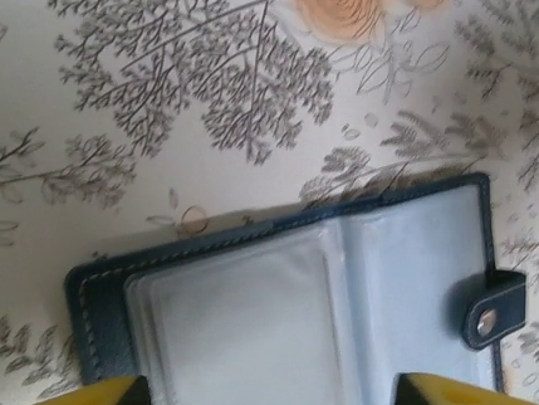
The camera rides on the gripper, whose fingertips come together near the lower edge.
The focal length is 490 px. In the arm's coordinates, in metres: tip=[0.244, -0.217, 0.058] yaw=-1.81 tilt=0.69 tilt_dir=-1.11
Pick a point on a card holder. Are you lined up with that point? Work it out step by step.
Card holder: at (272, 332)
Spot straight below the gripper: (182, 342)
Error right in the image ≈ 0.029 m
Error up in the image ≈ -0.002 m
Image right, in the arm's axes = (cos(yaw), sin(yaw)) = (cos(-1.81), sin(-1.81)) = (-0.237, -0.972)
Image up, in the arm's axes = (-sin(yaw), cos(yaw)) = (0.972, -0.237)
Move = error right × image right + error up × image up = 0.029 × (-0.237, -0.972) + (-0.002) × (0.972, -0.237) = (-0.009, -0.028) m
Goal = tip + move = (0.244, -0.217) + (-0.009, -0.028) = (0.235, -0.245) m
Length of the move = √((-0.009)² + (-0.028)²) = 0.029 m
Lined up (within 0.02 m)? 0.029 ≥ 0.02, so no
